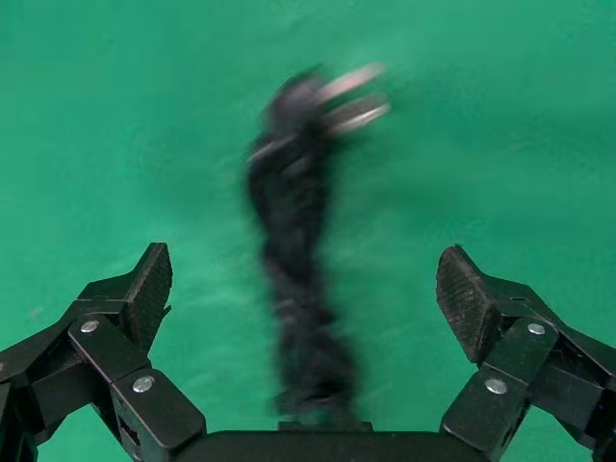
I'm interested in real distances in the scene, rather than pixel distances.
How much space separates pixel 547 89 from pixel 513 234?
0.197 feet

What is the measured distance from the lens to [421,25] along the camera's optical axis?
17.2cm

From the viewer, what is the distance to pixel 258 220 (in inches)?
7.81

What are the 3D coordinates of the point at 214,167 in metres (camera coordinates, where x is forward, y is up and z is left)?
(0.196, 0.030, 0.045)

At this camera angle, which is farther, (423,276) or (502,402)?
(423,276)

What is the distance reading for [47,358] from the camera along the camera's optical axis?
0.095 m

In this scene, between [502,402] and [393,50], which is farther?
[393,50]

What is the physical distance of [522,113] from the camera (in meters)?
0.177

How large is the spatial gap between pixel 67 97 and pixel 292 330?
0.157 m

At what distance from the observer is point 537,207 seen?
185 mm

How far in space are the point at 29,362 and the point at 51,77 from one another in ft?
0.523

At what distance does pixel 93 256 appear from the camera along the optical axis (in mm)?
212

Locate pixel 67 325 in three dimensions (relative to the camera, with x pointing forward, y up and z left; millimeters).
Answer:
(103, -24, 62)

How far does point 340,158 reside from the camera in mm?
190

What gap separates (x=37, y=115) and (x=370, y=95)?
6.36 inches

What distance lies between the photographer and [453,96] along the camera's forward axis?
179 millimetres

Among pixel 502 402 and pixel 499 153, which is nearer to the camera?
pixel 502 402

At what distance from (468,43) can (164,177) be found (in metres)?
0.145

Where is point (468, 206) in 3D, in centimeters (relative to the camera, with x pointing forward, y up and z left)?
(18.9, 1.1, -7.0)

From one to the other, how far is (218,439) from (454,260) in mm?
106

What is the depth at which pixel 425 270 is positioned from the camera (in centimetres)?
20.0
